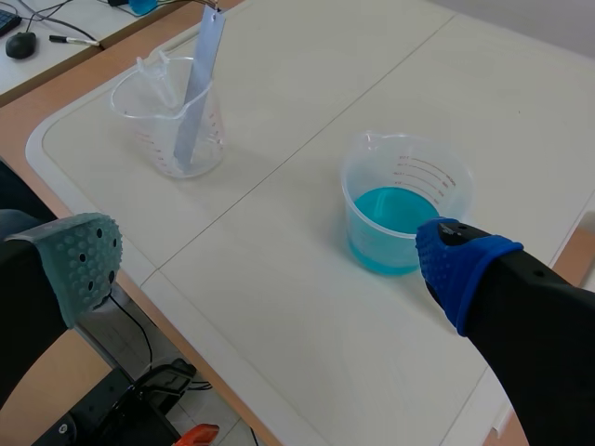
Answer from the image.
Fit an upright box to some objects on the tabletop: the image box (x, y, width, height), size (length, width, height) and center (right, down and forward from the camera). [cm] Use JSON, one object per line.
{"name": "clear plastic measuring cup", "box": [341, 134, 132, 141], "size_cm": [9.3, 8.9, 8.0], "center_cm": [8.3, -0.8, 29.3]}

